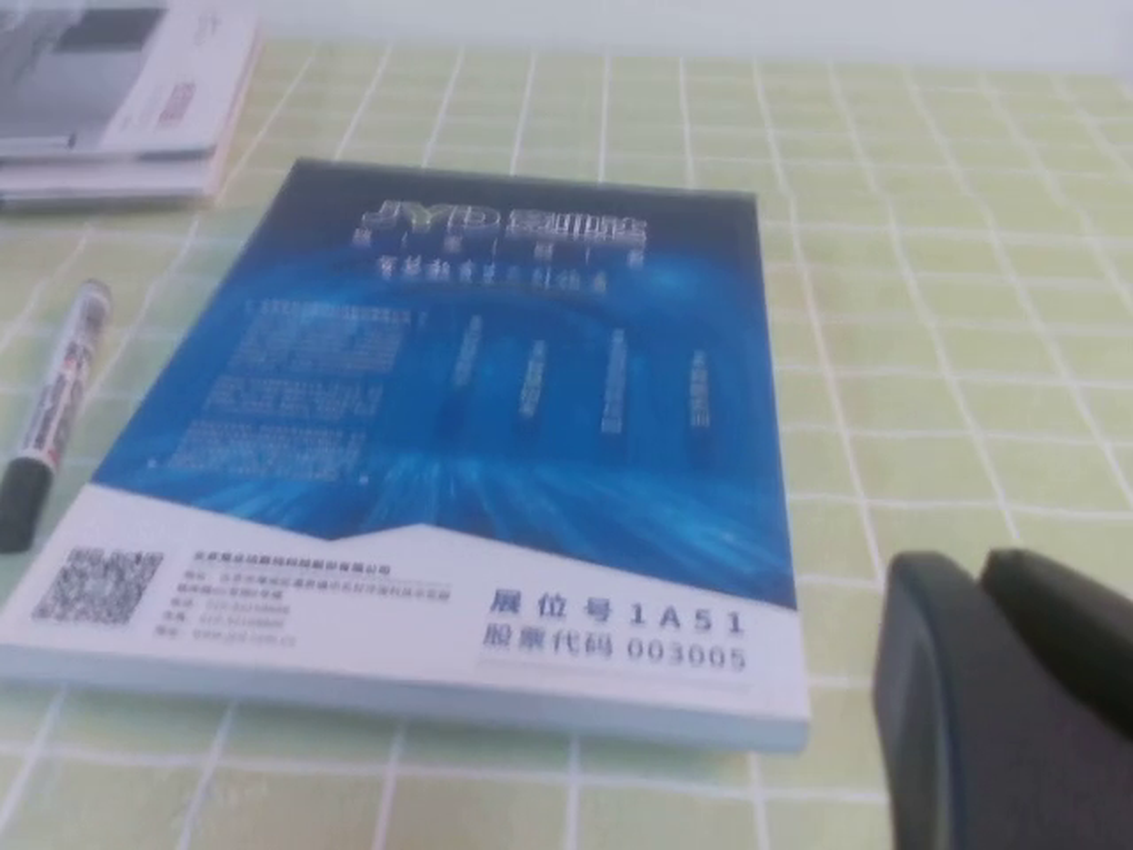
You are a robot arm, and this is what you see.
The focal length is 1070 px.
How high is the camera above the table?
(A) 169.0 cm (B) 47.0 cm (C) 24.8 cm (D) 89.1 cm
(C)

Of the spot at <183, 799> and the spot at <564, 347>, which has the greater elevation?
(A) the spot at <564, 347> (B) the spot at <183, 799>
(A)

